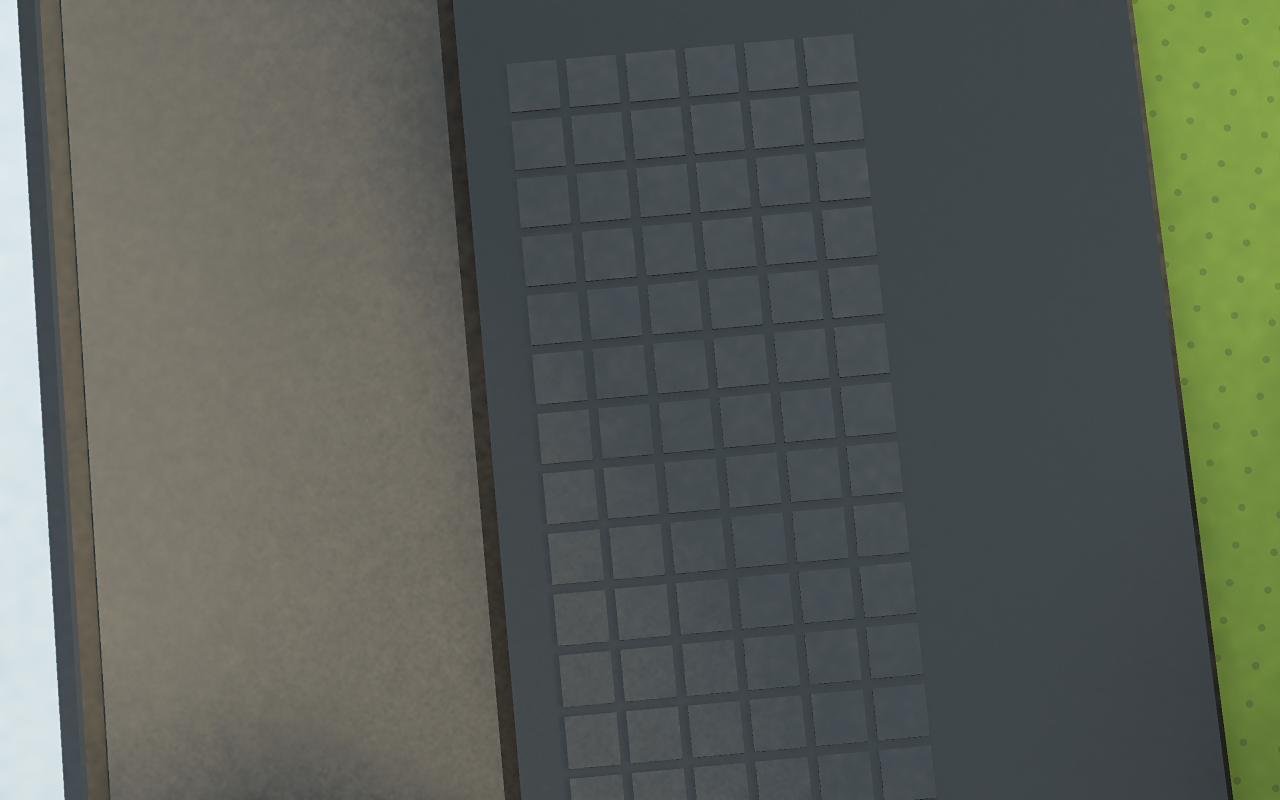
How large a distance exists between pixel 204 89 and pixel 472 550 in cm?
16.9

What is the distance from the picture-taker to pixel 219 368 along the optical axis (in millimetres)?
938

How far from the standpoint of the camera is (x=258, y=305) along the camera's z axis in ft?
3.146

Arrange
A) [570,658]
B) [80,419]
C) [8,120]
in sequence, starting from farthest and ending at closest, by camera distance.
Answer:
[8,120], [570,658], [80,419]

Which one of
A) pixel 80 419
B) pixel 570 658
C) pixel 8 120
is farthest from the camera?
pixel 8 120

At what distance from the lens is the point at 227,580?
36.37 inches

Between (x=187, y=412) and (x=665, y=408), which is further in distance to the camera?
(x=665, y=408)

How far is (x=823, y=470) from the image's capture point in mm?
1048

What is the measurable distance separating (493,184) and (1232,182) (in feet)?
0.776

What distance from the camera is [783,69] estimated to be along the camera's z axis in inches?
42.25

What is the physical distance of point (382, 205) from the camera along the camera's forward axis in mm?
1022

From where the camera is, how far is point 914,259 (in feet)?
3.485

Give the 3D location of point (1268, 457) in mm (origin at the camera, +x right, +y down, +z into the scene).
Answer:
(198, 18, 1063)

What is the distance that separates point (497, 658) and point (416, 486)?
0.062m

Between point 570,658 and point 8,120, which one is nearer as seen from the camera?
point 570,658

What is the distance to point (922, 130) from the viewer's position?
1.070 meters

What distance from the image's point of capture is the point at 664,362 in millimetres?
1054

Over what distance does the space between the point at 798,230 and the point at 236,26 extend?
0.196 metres

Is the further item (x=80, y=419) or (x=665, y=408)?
(x=665, y=408)

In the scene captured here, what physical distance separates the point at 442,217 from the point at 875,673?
0.195 metres

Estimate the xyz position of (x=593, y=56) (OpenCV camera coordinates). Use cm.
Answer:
(-1.5, -10.9, 107.4)

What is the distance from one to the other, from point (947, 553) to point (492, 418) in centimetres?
14.8

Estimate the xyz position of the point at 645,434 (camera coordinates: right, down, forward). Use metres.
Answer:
(0.002, 0.011, 1.050)
